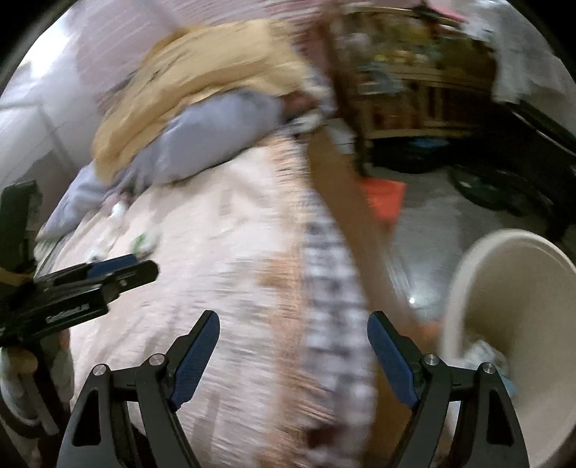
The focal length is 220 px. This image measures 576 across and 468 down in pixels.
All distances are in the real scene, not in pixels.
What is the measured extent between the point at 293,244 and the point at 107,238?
0.558 meters

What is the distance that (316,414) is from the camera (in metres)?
0.116

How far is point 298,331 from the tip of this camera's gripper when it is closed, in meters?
0.033

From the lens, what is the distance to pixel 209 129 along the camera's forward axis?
334 mm

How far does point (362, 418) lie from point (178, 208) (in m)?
0.434

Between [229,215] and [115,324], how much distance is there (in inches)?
9.60

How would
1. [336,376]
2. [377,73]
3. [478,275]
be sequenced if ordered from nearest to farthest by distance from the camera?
1. [336,376]
2. [478,275]
3. [377,73]

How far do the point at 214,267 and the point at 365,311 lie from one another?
0.534ft

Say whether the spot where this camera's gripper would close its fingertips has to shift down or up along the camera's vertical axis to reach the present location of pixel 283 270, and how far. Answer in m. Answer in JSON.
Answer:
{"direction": "up", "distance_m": 0.023}

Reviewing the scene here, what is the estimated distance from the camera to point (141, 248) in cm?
32.6

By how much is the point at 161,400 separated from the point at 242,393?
114 mm

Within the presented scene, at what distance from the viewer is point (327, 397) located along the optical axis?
0.121 metres

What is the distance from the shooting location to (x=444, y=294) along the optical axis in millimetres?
576

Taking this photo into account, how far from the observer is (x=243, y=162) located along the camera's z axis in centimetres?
34.6

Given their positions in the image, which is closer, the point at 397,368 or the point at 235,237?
the point at 397,368

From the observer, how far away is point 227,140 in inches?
14.24

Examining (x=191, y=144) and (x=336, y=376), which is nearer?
(x=336, y=376)

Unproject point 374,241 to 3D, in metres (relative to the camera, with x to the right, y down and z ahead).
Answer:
(0.084, -0.013, 0.209)

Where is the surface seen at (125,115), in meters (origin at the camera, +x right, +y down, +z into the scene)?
(-0.418, -0.355, 0.363)

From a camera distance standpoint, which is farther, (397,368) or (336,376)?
(336,376)

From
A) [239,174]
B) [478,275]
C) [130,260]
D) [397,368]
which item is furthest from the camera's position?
[239,174]

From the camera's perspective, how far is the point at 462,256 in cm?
61.9

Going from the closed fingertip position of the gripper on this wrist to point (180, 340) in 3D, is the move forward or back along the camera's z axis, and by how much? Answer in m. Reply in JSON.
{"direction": "back", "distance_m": 0.048}

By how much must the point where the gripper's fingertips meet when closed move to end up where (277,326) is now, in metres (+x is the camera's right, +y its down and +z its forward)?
(-0.011, 0.019, 0.038)

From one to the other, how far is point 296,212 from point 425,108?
95.6 cm

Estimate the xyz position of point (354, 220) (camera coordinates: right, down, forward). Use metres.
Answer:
(0.071, -0.038, 0.233)

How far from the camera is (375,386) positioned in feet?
0.418
